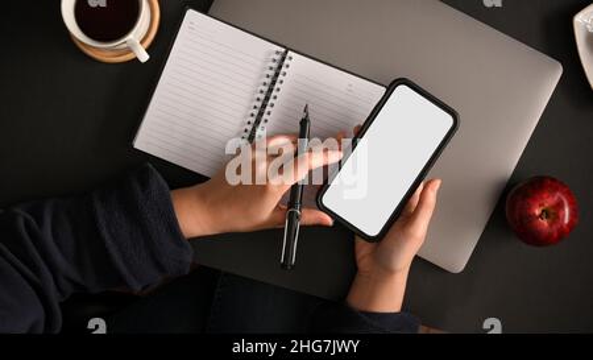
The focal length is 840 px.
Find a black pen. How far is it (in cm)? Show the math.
Pixel: (295, 201)
Edge pixels: (286, 269), (307, 104)
Size in the image = √((307 - 286)² + (269 - 104)²) = 166 px
Actual size ≈ 16.6 cm
Distance = focal length · actual size / size in the image = 840 · 16.6 / 166 = 84.0 cm
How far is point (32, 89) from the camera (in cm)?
86.2
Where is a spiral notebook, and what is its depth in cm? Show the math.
Pixel: (243, 94)
Edge pixels: (150, 102), (382, 86)
Size in the image = √((382 - 150)² + (102 - 86)²) = 233 px
Actual size ≈ 23.7 cm
Distance = focal length · actual size / size in the image = 840 · 23.7 / 233 = 85.4 cm
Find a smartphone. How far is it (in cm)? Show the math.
Pixel: (388, 160)
Edge pixels: (344, 224), (431, 95)
Size in the image = √((431 - 344)² + (224 - 95)²) = 156 px
Actual size ≈ 15.9 cm
Distance = focal length · actual size / size in the image = 840 · 15.9 / 156 = 85.6 cm
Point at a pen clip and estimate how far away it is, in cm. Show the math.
Pixel: (293, 249)
Edge pixels: (287, 267), (294, 209)
Size in the image = √((294 - 287)² + (267 - 209)²) = 58 px
Actual size ≈ 5.9 cm
Distance = focal length · actual size / size in the image = 840 · 5.9 / 58 = 85.4 cm
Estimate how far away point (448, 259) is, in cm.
88.1
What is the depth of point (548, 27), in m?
0.903
